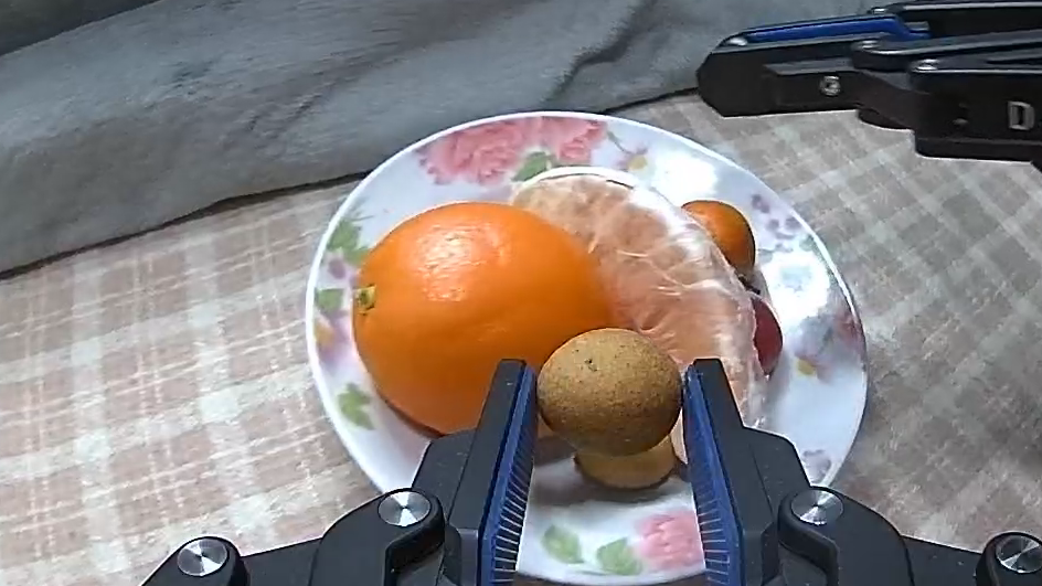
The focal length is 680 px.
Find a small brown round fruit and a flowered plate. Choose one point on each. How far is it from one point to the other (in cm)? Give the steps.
Small brown round fruit: pixel (608, 390), depth ≈ 11.6 cm
Flowered plate: pixel (589, 534), depth ≈ 16.2 cm
Gap across the image ≈ 5.4 cm
Depth gap = 16.2 - 11.6 = 4.6 cm
Distance = √(gap across the image² + depth gap²) = √(5.4² + 4.6²) = 7.1 cm
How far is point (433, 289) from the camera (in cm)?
15.5
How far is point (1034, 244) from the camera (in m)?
0.332
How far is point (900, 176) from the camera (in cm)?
35.1
